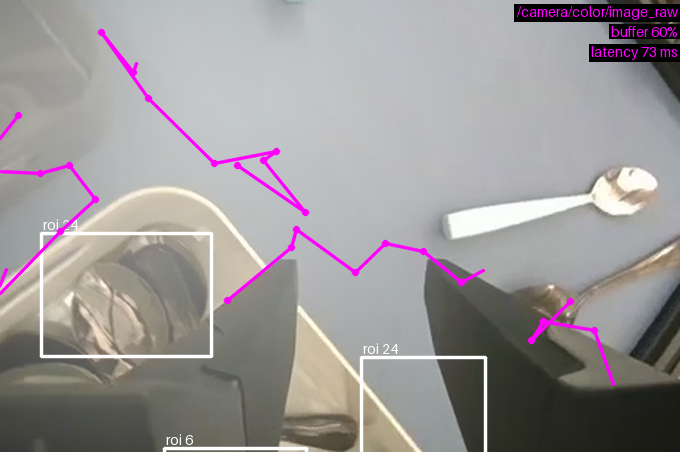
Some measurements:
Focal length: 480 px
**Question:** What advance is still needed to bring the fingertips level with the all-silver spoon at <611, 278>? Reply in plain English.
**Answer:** 17.3 centimeters from the fingertips.

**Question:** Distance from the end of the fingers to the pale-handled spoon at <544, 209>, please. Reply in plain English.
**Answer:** Roughly 21.7 centimeters.

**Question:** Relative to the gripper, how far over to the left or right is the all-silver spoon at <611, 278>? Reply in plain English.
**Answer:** It comes to 16.8 centimeters right.

